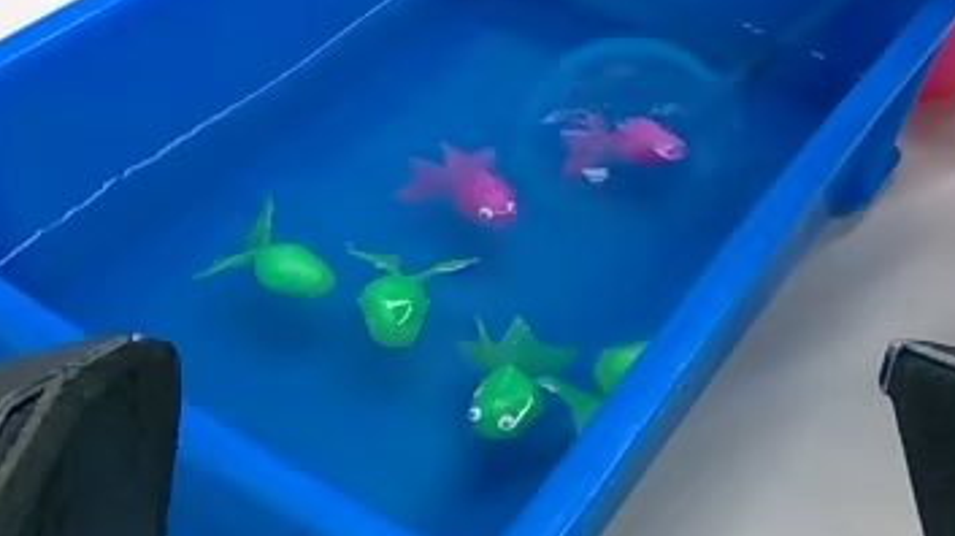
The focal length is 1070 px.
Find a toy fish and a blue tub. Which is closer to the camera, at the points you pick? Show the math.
Toy fish: at (469, 182), depth ≈ 33.6 cm
Blue tub: at (6, 171), depth ≈ 27.9 cm
Depths: 27.9 < 33.6
Answer: blue tub
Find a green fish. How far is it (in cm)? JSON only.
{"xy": [393, 304], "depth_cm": 28.5}
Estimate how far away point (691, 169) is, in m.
0.358
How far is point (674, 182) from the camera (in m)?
0.352
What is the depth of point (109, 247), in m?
0.308
